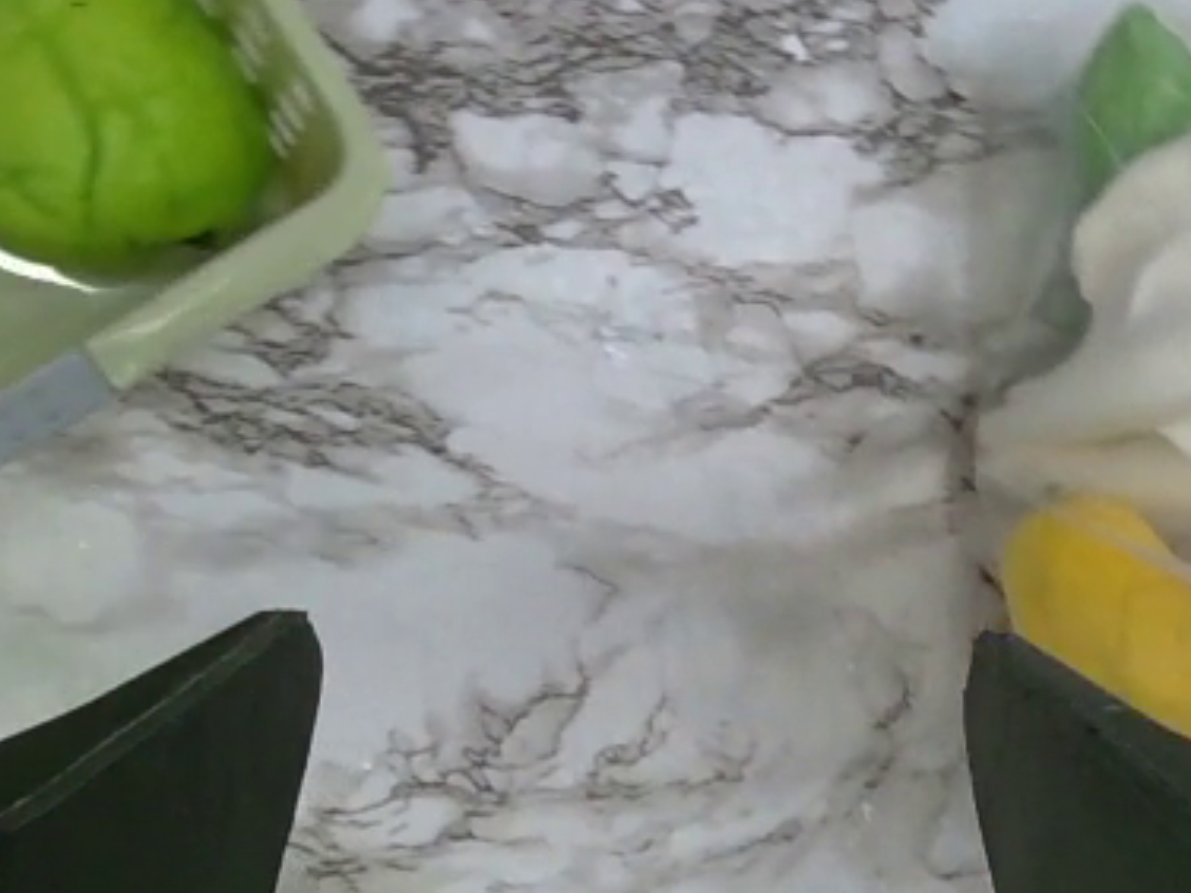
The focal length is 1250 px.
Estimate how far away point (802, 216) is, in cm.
35.1
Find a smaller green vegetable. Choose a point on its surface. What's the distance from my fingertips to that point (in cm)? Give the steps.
Where the fingertips would meet: at (630, 662), depth ~ 14.9 cm
Smaller green vegetable: at (1151, 93), depth ~ 32.9 cm
Forward = object depth - fingertip depth = 32.9 - 14.9 = 18.0 cm
Right of the fingertips ~ 13.1 cm
Down from the fingertips ~ -12.9 cm
Distance = sqrt(forward**2 + right**2 + down**2) = sqrt(18.0**2 + 13.1**2 + (-12.9)**2) = 25.7 cm
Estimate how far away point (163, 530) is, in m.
0.300
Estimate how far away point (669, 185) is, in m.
0.337
